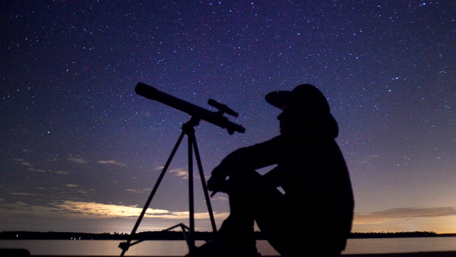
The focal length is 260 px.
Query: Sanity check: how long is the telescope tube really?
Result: 0.65 metres.
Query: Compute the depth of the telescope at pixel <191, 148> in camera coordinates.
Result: 1.42 metres.
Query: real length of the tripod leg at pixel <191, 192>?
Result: 0.60 metres.
